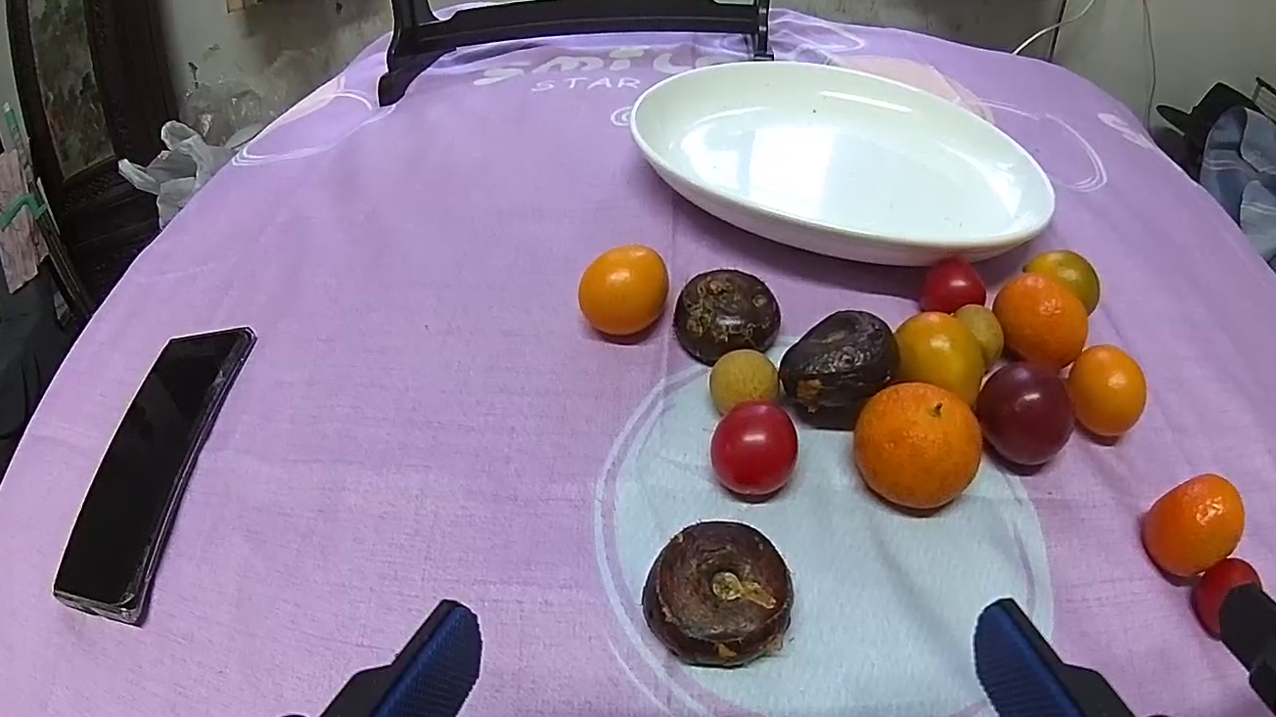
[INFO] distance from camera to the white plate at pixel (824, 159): 13.6 inches
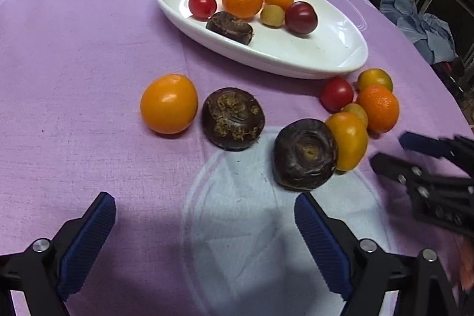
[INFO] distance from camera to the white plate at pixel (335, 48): 10.0 inches
